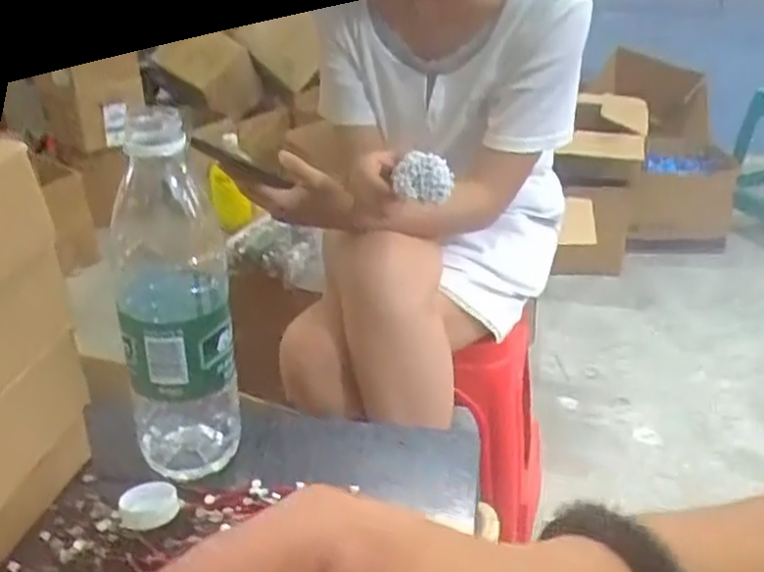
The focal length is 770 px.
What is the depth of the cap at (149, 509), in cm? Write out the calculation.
Edge pixels: (117, 505), (181, 505)
True size ≈ 3.7 cm
Size in the image = 181 - 117 = 64 px
Depth = focal length * true size / size in the image = 770 * 3.7 / 64 = 44.5 cm
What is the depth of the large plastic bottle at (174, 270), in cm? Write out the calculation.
Edge pixels: (153, 105), (186, 482)
True size ≈ 22.4 cm
Size in the image = sqrt((186 - 153)^2 + (482 - 105)^2) = 378 px
Depth = focal length * true size / size in the image = 770 * 22.4 / 378 = 45.6 cm
